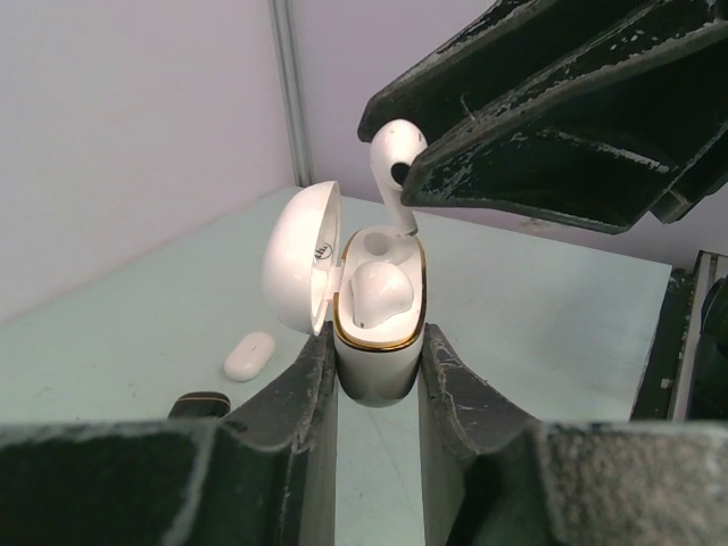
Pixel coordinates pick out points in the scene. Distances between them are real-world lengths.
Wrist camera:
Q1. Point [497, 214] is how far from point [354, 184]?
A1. 30.0 centimetres

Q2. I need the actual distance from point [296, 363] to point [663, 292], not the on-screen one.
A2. 62.3 centimetres

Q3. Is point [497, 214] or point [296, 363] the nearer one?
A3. point [296, 363]

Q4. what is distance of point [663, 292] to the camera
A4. 59.3 centimetres

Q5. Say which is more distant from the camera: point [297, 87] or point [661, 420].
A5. point [297, 87]

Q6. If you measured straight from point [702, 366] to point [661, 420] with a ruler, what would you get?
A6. 6.0 centimetres

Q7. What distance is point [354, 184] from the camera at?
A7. 96.8 centimetres

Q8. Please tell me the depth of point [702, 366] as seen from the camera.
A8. 41.5 centimetres

